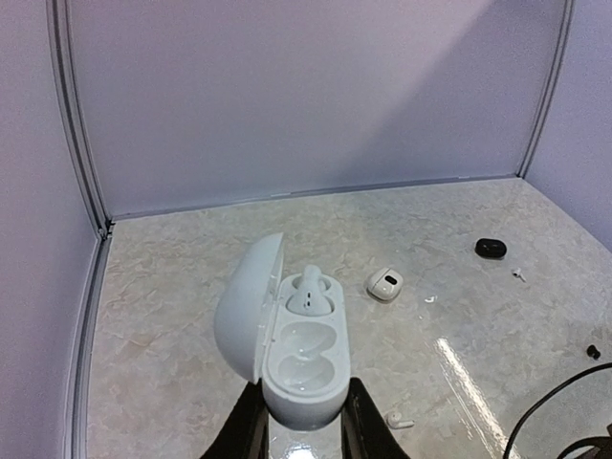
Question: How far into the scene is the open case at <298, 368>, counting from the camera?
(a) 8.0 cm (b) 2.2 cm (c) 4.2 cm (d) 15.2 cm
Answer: a

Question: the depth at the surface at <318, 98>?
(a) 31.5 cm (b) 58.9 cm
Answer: b

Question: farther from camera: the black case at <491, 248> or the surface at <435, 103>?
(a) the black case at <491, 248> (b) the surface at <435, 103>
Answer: b

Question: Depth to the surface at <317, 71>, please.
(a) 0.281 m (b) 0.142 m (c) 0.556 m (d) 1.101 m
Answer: c

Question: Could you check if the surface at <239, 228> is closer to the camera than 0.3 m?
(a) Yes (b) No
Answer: b

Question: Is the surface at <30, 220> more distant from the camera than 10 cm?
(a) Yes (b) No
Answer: a

